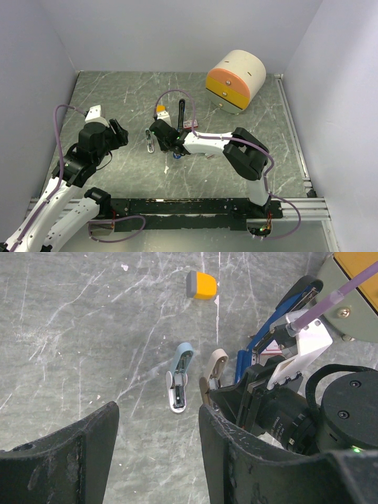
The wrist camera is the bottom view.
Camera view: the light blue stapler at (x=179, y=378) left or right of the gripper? right
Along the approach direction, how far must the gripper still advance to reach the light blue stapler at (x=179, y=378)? It's 14.5 cm.
